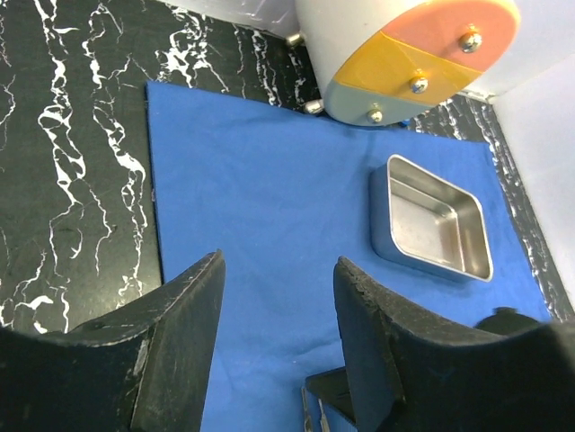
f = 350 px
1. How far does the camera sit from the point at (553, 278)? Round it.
Estimated at 80cm.
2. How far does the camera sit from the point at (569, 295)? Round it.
Estimated at 81cm.
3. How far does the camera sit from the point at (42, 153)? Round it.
Estimated at 32cm.
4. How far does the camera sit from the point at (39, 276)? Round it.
Estimated at 29cm.
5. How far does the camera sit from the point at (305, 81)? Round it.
Estimated at 55cm.
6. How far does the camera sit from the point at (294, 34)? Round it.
Estimated at 53cm.
